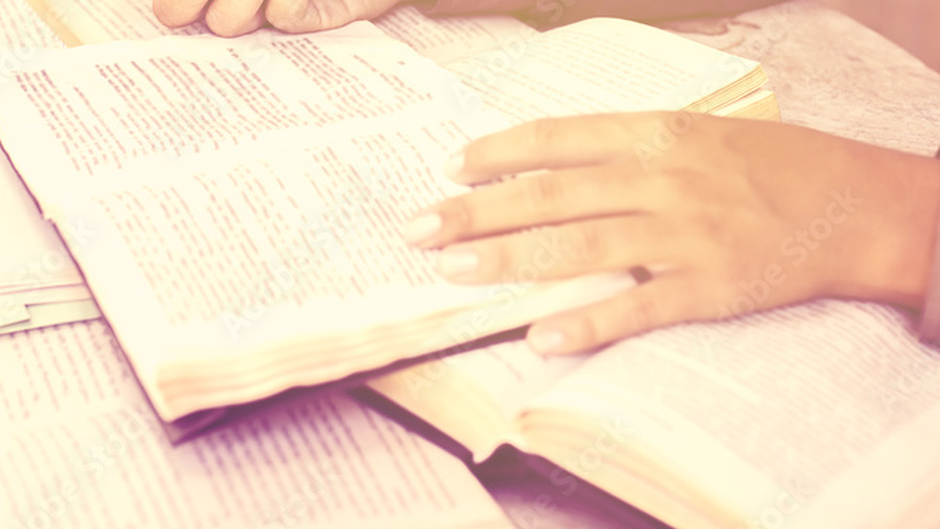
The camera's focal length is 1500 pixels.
Q1. How long do you think the third open book at <303, 188> is?
A1. 24.9cm.

Q2. Along the viewing direction, how far away is the third open book at <303, 188>?
A2. 51.1cm.

